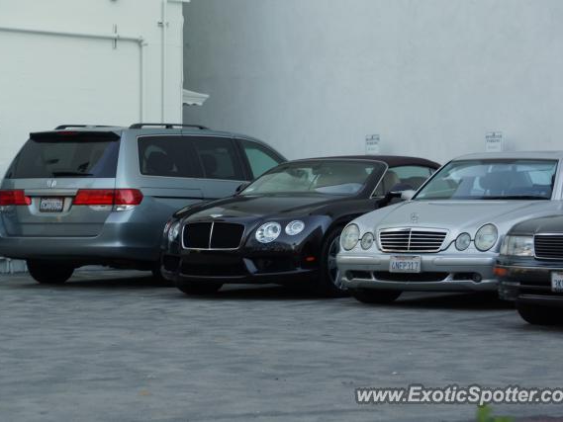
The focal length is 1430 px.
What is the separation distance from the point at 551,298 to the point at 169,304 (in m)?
4.41

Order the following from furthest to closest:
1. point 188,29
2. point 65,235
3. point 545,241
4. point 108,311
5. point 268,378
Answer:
point 188,29 > point 65,235 > point 108,311 > point 545,241 > point 268,378

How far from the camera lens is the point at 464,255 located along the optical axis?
12598 mm

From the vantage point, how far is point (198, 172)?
54.7 ft

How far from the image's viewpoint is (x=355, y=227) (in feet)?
44.2

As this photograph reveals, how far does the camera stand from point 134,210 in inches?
615

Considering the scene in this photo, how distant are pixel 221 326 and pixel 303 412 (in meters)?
4.38

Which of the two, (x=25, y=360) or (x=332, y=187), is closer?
(x=25, y=360)

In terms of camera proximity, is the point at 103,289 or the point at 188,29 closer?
the point at 103,289

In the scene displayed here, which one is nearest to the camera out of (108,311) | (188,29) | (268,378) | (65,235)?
(268,378)

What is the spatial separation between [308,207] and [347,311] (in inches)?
69.1

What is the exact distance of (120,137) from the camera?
52.5ft

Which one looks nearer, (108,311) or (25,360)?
(25,360)

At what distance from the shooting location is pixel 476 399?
7717 mm

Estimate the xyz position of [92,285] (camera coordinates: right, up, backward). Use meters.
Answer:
(-2.26, -0.89, -17.07)

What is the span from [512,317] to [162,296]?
13.7 ft

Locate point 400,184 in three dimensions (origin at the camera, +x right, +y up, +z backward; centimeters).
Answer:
(121, 27, -1457)

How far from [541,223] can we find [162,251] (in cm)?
494

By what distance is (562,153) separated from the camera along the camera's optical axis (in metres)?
13.8

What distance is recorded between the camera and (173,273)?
14700 mm

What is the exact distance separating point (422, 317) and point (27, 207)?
5.51m

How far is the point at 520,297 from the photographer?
11.0 m

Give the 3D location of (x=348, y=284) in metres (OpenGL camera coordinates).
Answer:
(0.63, -0.68, -13.31)
